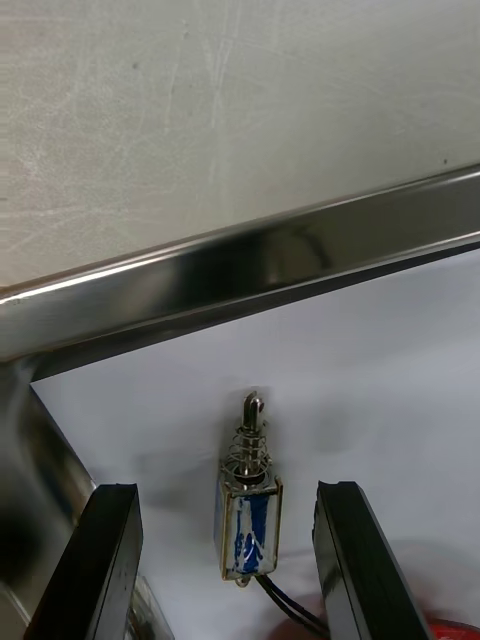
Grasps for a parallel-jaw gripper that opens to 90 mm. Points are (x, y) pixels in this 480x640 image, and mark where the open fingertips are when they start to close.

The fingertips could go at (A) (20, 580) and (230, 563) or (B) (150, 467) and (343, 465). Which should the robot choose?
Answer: B

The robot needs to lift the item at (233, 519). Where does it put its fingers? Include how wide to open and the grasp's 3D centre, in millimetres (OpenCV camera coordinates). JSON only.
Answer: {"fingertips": [[177, 478], [316, 472]], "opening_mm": 39, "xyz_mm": [5, 47, 111]}

